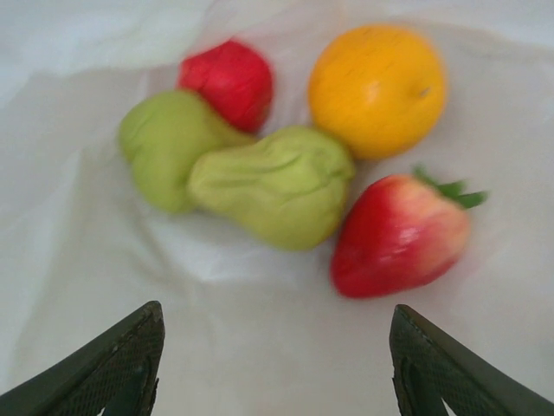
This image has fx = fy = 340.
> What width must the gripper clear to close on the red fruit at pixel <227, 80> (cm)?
5 cm
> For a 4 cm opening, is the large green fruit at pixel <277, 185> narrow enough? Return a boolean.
False
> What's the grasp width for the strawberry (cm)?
6 cm
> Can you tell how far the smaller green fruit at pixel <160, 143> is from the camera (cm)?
18 cm
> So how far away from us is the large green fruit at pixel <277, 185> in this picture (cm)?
17 cm
